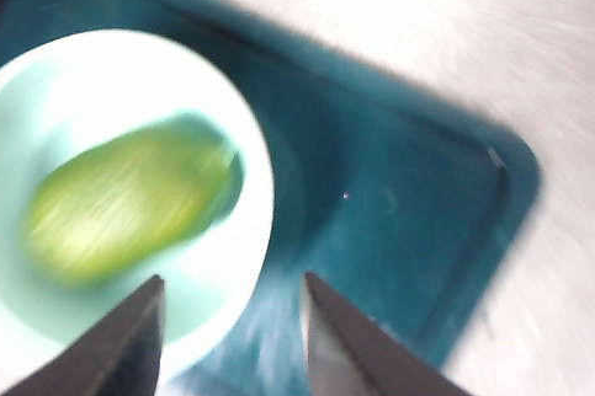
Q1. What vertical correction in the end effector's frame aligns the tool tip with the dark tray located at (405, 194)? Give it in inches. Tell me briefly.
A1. Go 0.8 inches down.

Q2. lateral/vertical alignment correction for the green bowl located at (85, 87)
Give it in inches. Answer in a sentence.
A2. The planar move that aligns the end effector with the green bowl is 2.3 inches to the left and 0.7 inches up.

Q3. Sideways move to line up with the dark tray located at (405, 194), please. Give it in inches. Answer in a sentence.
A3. The side offset from the fingertips to the dark tray works out to 2.7 inches to the right.

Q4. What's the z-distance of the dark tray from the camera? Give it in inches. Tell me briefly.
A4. The depth of the dark tray is 8.7 inches.

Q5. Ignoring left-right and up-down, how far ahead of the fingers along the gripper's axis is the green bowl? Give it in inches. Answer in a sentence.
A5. Looking down the gripper's axis, the fingertips are behind the green bowl by 4.5 inches.

